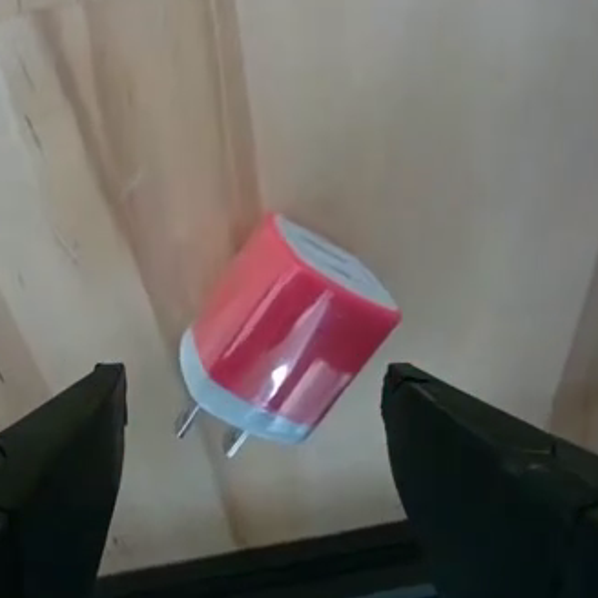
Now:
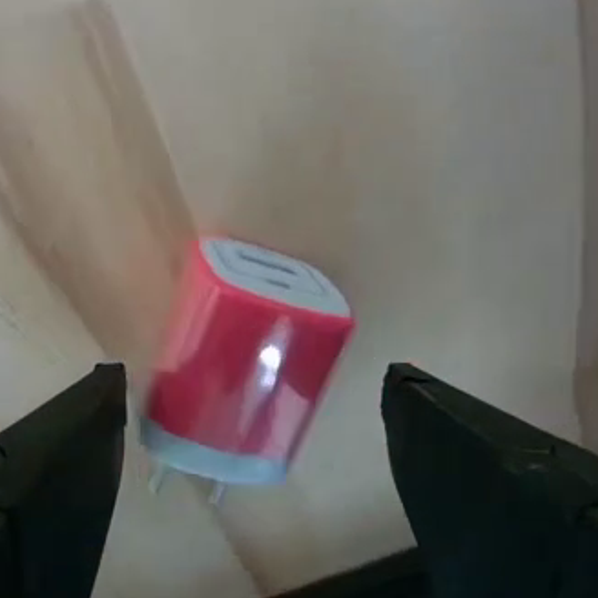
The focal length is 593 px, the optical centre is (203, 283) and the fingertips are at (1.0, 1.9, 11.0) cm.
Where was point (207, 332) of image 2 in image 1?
[273, 300]
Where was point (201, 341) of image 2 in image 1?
[265, 307]
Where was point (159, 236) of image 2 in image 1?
[227, 202]
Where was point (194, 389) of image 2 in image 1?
[247, 347]
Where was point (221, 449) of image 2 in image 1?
[256, 405]
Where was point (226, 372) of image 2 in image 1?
[282, 338]
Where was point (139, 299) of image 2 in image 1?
[194, 257]
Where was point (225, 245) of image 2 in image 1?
[289, 225]
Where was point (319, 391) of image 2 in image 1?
[359, 370]
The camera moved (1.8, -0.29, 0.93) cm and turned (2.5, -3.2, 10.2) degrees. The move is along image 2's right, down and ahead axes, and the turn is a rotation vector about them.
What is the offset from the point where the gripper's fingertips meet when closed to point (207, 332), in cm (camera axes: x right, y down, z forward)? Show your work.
Same point in image 1: (273, 300)
Lens distortion: small
With the camera's turn undone = (273, 300) rotated by (-2.5, 3.2, -10.2) degrees = (311, 310)
Disparity in x = 311 − 207 = 104 px
Pixels from centre = 311 − 203 = 108 px
Depth = (focal length × move right − pixels from centre × move ahead) / disparity = (593 × 1.8 − 108 × 0.93) / 104 = (1067.4 − 100.44) / 104 = 966.96 / 104 = 9.3 cm
Right of the camera = (x − centre x) × depth / focal length = (207 − 203) × 9.3 / 593 = 0.1 cm
Down from the camera = (y − centre y) × depth / focal length = (332 − 283) × 9.3 / 593 = 0.8 cm
Offset = (right, down, depth) − fingertips = (0.1, 0.8, 9.3) − (1.0, 1.9, 11.0) = (-0.9, -1.1, -1.7) cm
Between the fingers? maybe
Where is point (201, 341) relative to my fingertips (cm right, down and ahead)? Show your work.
Same point in image 1: (265, 307)
Lens distortion: small
With the camera's turn undone = (265, 307) rotated by (-2.5, 3.2, -10.2) degrees = (304, 319)
Disparity in x = 304 − 201 = 103 px
Pixels from centre = 304 − 203 = 101 px
Depth = (focal length × move right − pixels from centre × move ahead) / disparity = (593 × 1.8 − 101 × 0.93) / 103 = (1067.4 − 93.93) / 103 = 973.47 / 103 = 9.5 cm
Right of the camera = (x − centre x) × depth / focal length = (201 − 203) × 9.5 / 593 = 0.0 cm
Down from the camera = (y − centre y) × depth / focal length = (341 − 283) × 9.5 / 593 = 0.9 cm
Offset = (right, down, depth) − fingertips = (0.0, 0.9, 9.5) − (1.0, 1.9, 11.0) = (-1.0, -1.0, -1.5) cm
Between the fingers? maybe
